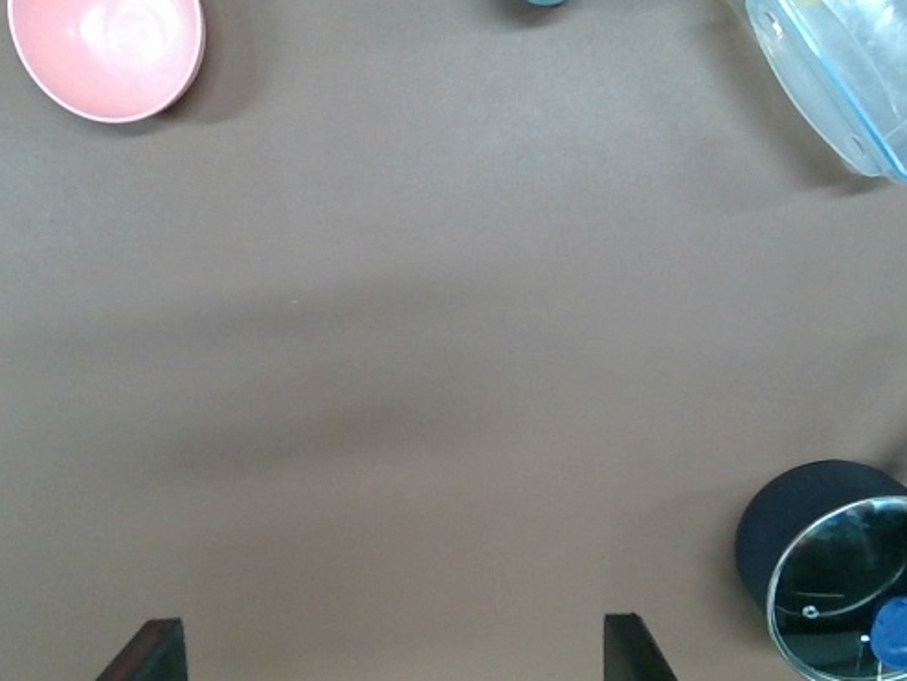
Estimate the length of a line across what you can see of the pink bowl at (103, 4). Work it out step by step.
Physical span: about 13.5 cm
Opposite edges: (10, 22), (202, 22)
Span in pixels = 202 - 10 = 192 px
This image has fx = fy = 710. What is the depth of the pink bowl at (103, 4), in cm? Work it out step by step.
Depth = focal length * physical span / span in pixels = 710 * 13.5 / 192 = 49.9 cm
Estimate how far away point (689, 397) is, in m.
0.597
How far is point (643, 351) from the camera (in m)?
0.588
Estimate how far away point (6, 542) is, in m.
0.655
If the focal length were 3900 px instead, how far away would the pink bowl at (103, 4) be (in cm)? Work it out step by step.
Depth = focal length * physical span / span in pixels = 3900 * 13.5 / 192 = 274.2 cm
